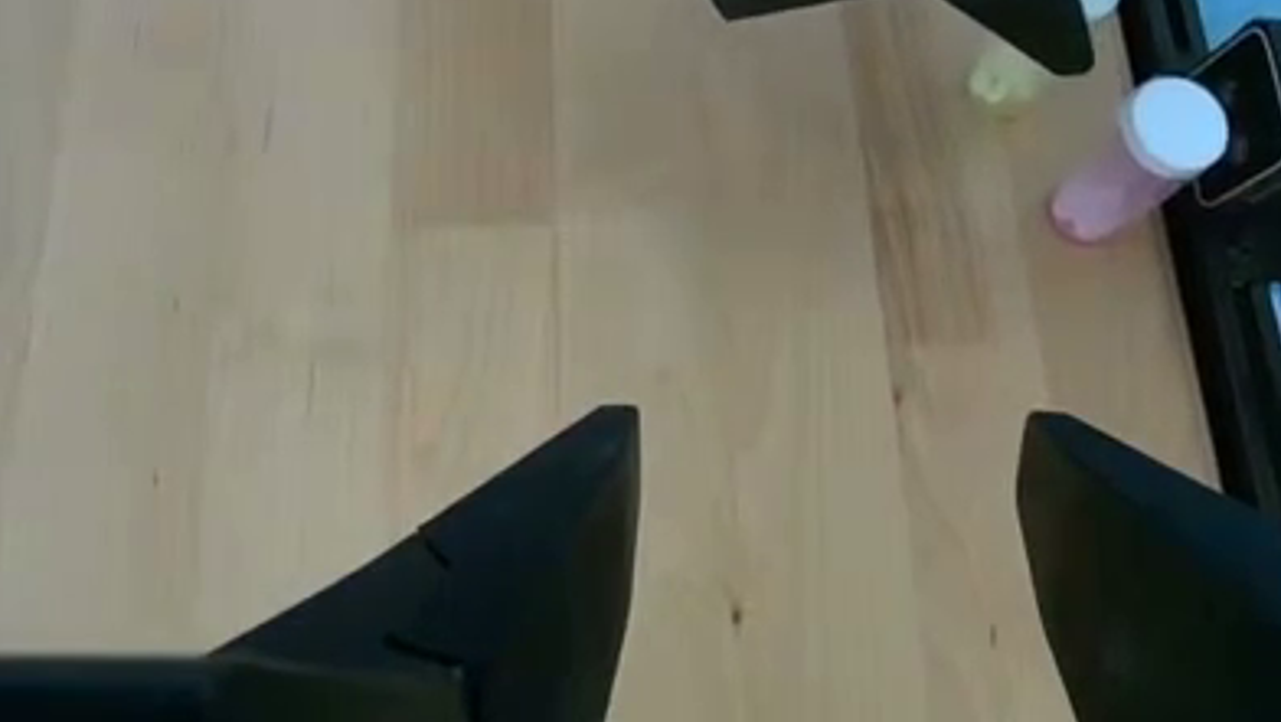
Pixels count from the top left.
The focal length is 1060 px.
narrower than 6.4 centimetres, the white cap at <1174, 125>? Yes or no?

yes

